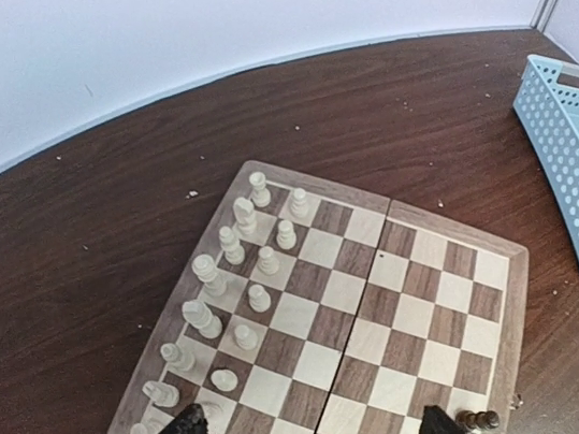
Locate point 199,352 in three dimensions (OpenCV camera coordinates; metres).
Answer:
(-0.069, 0.101, 0.253)

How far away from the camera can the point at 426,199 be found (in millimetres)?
349

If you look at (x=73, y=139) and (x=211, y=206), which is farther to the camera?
(x=73, y=139)

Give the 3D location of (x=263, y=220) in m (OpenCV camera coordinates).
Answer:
(-0.022, 0.003, 0.311)

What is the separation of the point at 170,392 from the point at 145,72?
404 millimetres

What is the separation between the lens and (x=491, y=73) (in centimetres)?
47.1

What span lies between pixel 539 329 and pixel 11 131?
2.236 ft

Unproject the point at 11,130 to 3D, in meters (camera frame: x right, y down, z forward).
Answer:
(-0.395, -0.128, 0.402)

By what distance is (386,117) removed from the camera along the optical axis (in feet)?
1.354

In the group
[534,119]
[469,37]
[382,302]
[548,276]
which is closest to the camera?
[382,302]

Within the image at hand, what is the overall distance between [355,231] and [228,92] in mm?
263

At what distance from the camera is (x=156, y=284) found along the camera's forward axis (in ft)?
1.020

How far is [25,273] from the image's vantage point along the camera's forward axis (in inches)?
12.60

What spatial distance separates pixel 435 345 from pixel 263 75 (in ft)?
1.272

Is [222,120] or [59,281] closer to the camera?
[59,281]

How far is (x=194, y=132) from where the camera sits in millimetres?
410

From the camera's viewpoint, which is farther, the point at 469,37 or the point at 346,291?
the point at 469,37

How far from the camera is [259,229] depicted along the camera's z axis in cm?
30.7

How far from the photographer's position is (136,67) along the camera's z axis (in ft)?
1.413

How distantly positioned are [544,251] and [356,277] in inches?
8.42

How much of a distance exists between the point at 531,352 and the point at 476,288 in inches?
3.45

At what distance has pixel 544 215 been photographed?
0.334 meters

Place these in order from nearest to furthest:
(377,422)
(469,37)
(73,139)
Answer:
(377,422) < (73,139) < (469,37)
